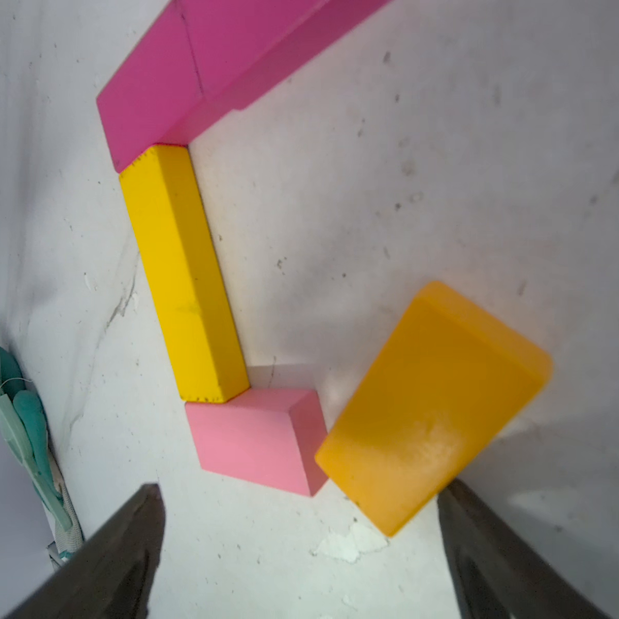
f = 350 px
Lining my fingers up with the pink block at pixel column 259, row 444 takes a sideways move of 0.015 meters to the left.
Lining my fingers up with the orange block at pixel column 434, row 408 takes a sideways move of 0.031 meters to the right.
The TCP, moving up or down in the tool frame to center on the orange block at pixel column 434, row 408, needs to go 0.030 meters up.
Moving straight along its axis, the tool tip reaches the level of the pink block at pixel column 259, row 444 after 0.027 meters.
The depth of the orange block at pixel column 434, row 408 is 0.082 meters.
